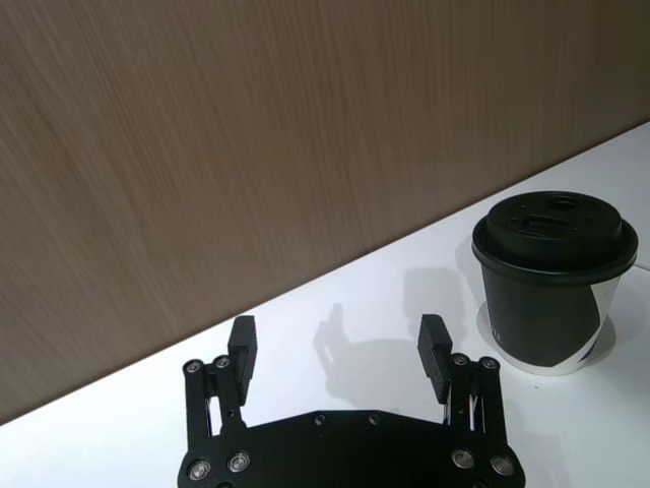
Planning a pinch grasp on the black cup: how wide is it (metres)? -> 0.086
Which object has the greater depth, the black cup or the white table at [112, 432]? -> white table
